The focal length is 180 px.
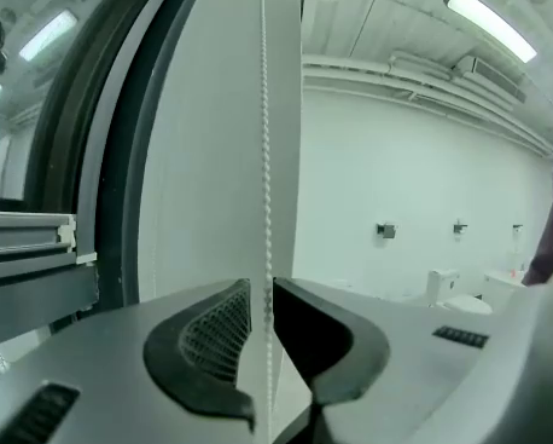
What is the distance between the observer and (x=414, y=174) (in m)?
1.668

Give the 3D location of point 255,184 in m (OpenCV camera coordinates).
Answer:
(-0.027, -0.048, 0.230)

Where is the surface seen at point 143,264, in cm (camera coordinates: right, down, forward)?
(-20.0, 7.1, 24.0)

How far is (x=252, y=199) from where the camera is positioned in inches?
9.09

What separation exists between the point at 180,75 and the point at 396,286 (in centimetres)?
220.0

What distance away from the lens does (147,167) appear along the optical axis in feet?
0.757

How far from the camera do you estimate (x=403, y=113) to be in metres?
1.653

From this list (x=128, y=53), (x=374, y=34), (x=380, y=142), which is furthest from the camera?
(x=380, y=142)

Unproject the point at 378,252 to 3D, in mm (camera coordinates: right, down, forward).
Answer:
(984, 314, 1669)

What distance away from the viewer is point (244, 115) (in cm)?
22.4

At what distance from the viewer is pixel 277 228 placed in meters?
0.232

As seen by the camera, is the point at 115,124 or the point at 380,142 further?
the point at 380,142

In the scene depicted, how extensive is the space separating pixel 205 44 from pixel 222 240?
34.0 centimetres

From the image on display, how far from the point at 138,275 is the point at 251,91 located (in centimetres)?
32.6

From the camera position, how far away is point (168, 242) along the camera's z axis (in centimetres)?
23.9

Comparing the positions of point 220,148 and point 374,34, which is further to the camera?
point 374,34

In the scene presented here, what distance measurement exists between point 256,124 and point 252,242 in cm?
16.0

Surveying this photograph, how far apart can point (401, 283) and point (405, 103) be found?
6.519 ft

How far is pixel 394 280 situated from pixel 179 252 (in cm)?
202.2

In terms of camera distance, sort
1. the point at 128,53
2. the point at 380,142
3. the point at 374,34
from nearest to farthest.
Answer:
1. the point at 128,53
2. the point at 374,34
3. the point at 380,142

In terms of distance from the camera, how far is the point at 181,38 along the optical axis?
8.43 inches

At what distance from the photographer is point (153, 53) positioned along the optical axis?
18.3cm
